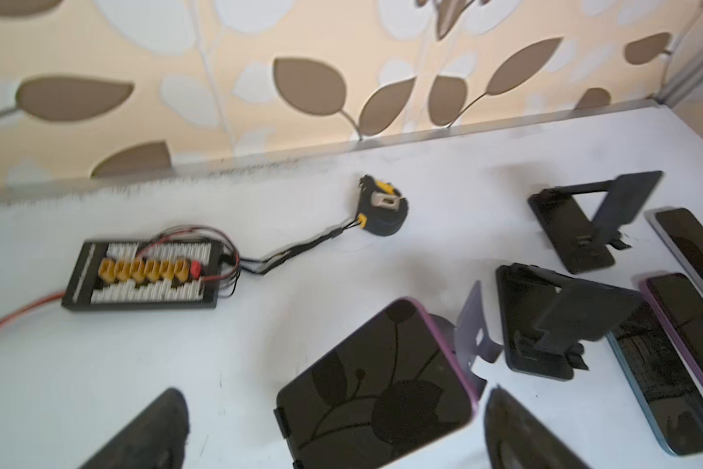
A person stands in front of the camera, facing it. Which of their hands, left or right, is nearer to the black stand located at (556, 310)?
left

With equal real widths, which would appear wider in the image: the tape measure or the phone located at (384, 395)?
the phone

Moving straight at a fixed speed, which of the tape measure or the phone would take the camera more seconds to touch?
the tape measure

